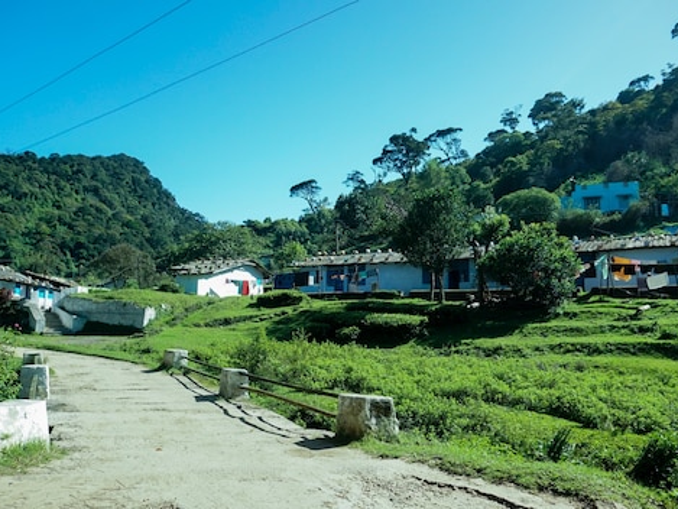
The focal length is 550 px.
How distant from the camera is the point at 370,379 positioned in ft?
48.6

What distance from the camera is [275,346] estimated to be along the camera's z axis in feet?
58.5

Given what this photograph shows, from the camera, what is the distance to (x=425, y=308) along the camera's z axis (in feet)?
95.1

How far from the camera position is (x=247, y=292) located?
5299 centimetres

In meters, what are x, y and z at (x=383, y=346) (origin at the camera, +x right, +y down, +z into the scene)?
(2.09, 4.30, 25.88)

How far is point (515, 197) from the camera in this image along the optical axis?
6331 centimetres

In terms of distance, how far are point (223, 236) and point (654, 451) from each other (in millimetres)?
67093

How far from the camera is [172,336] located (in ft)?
91.3

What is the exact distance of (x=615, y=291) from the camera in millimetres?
29922

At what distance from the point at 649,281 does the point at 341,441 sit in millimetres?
26811

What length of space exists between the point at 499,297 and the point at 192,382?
19913 mm

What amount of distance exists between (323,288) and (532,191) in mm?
29569

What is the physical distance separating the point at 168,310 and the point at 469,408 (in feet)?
89.3

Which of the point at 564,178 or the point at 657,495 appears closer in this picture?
the point at 657,495

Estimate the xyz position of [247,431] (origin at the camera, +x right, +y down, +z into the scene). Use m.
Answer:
(-1.43, 2.78, 8.65)

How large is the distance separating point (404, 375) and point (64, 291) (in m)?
38.4

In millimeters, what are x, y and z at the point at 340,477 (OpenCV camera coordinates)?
(13, 2346, 5801)

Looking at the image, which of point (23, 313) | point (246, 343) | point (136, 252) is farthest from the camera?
point (136, 252)

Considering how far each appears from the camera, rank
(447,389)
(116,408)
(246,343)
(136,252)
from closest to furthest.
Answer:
(116,408)
(447,389)
(246,343)
(136,252)

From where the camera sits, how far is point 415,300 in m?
33.0

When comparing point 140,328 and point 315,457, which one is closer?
point 315,457

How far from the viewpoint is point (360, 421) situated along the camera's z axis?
763 centimetres
